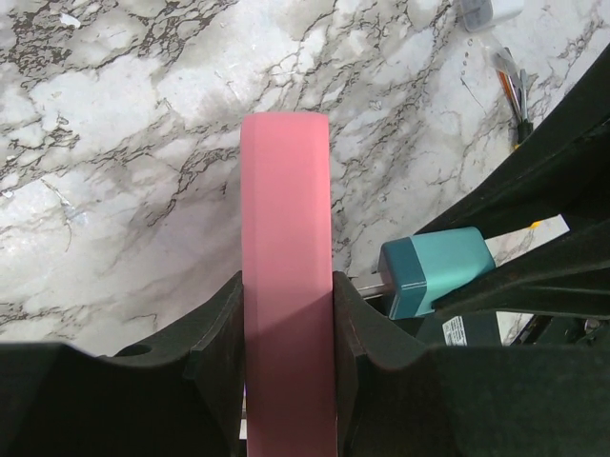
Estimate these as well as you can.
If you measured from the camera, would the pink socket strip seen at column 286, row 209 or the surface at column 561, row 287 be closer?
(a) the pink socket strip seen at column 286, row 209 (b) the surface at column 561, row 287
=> (a) the pink socket strip seen at column 286, row 209
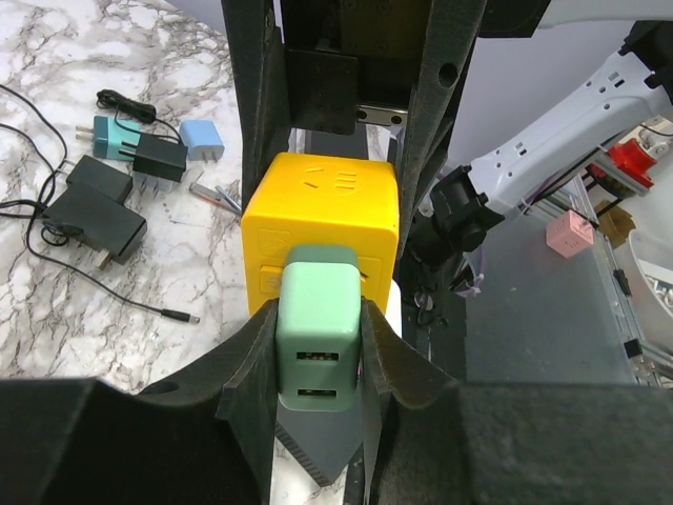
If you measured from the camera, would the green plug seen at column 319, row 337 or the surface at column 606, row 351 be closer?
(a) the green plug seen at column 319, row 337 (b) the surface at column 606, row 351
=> (a) the green plug seen at column 319, row 337
